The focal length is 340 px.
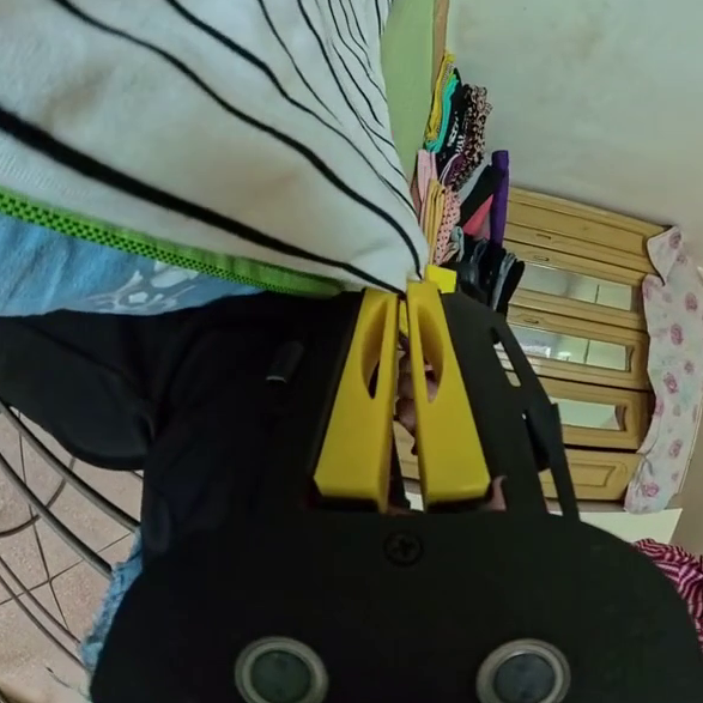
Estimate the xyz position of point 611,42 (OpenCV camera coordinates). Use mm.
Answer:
(745, -889, 500)

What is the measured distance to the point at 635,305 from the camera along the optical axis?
1445mm

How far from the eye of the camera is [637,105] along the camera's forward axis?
687 mm

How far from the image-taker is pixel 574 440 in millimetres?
1468

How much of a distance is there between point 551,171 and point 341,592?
1.859 meters

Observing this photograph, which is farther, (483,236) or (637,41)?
(483,236)

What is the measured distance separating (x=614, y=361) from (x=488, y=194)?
3.888ft

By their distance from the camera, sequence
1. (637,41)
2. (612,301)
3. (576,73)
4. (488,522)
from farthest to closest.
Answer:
(612,301) → (576,73) → (637,41) → (488,522)

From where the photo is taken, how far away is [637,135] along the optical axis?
82.6cm

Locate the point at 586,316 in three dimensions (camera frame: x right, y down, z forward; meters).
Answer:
(1.238, -0.147, 1.495)

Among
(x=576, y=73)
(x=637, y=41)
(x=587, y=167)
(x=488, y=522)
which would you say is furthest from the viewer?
(x=587, y=167)

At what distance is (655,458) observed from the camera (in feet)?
4.345

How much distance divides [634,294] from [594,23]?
4.883 ft

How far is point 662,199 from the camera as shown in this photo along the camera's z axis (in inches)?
45.05

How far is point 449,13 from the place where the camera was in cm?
63.0

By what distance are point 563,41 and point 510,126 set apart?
50.7cm

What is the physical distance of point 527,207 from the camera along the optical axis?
152.6cm

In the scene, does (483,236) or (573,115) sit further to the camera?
(483,236)

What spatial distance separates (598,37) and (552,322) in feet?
4.379

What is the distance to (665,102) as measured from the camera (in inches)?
23.67

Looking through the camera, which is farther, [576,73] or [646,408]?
[646,408]

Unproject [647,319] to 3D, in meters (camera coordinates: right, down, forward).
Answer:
(1.599, -0.112, 1.368)

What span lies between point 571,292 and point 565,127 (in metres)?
0.882
